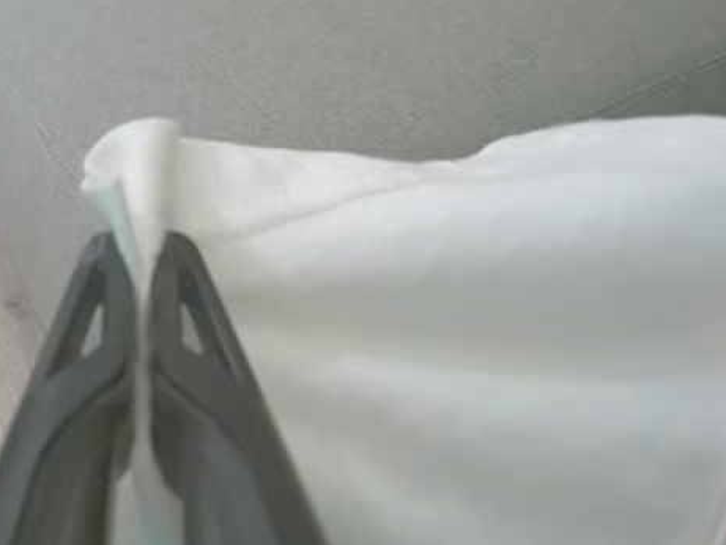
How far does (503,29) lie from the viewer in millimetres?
528

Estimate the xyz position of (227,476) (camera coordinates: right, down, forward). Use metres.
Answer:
(-0.012, 0.019, 0.072)

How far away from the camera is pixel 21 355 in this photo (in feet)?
2.557

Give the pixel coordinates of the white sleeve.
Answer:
(514,350)

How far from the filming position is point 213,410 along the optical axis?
78mm

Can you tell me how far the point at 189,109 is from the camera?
18.49 inches

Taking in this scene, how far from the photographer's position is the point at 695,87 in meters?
0.531

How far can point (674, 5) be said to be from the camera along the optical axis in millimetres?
562

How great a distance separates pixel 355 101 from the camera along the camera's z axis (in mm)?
470

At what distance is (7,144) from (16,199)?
4.7cm

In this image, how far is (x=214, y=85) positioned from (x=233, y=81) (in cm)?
1.2

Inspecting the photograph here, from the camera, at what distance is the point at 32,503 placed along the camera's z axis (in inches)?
2.46

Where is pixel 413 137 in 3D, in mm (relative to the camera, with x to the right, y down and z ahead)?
(27, -77, 457)
